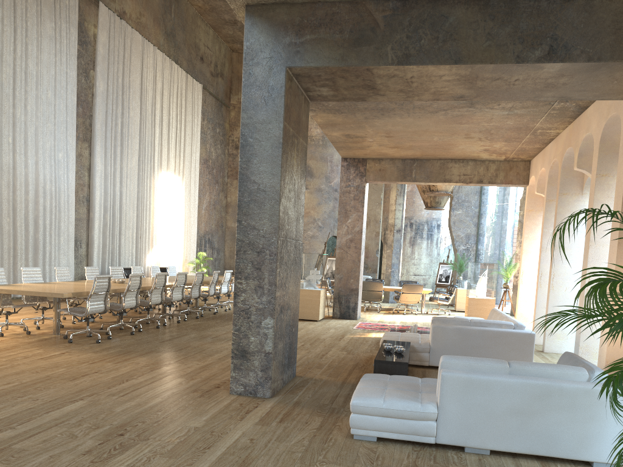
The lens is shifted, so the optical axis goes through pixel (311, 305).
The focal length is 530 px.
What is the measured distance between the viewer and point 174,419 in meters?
4.60

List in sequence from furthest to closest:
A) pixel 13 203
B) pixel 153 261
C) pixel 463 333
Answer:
pixel 153 261 > pixel 13 203 > pixel 463 333

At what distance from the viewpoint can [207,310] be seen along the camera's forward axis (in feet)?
43.8

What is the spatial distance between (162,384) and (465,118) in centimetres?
644

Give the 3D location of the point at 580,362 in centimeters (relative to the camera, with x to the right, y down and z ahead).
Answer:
(221, 46, 439)

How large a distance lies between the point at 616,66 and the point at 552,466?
11.4 feet

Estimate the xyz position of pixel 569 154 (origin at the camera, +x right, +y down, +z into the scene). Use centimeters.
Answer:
(434, -255, 898)

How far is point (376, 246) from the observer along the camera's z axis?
772 inches

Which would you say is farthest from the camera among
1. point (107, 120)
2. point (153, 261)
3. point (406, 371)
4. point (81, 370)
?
point (153, 261)

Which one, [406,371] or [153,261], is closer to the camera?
[406,371]

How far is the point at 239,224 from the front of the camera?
5.37 metres

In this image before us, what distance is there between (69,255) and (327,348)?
32.8ft

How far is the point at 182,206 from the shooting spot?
2218cm

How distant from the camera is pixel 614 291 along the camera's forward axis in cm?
309

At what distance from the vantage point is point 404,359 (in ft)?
19.6

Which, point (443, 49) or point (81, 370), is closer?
point (443, 49)

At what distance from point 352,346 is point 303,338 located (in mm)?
1029

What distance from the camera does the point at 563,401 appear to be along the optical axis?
398 centimetres

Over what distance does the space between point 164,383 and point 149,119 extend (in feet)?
52.0

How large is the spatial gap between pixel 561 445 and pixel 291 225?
334 cm

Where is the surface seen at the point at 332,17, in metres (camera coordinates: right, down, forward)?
(0.20, -2.71, 5.03)

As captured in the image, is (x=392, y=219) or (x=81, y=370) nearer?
(x=81, y=370)

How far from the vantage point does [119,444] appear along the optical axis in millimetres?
3939
